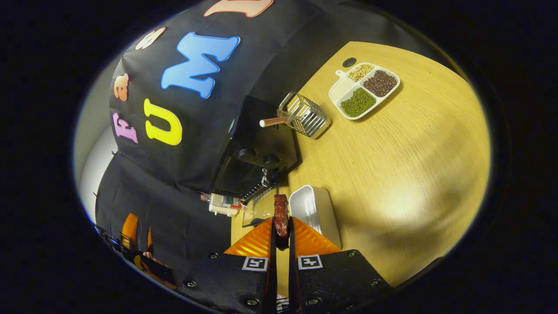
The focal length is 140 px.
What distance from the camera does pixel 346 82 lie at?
251 millimetres

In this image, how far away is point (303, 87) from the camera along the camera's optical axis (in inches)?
18.53

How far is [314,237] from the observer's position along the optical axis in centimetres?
9.4

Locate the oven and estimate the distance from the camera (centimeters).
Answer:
[261, 148], 29.8 centimeters

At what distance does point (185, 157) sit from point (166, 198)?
24.75 inches

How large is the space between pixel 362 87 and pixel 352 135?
12.4cm

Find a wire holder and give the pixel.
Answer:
[307,115]

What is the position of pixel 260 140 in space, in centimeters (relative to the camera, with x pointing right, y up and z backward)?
(-4.3, 4.9, -29.9)

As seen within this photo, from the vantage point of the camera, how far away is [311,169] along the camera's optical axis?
309mm

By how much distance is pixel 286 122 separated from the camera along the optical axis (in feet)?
0.911

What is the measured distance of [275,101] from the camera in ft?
1.746

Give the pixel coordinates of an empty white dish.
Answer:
(315,211)

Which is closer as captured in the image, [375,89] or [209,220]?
[375,89]

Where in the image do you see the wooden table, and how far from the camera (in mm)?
(392, 174), 147 mm

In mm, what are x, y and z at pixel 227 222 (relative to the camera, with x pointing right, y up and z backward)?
(-535, -722, -1227)

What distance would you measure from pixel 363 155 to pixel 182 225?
1469 millimetres

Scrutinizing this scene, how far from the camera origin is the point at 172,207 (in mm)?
990

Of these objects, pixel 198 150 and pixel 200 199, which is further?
pixel 200 199

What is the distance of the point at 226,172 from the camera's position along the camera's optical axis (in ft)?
1.247

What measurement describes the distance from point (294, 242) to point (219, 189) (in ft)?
1.411

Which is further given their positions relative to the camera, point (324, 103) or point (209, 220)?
point (209, 220)
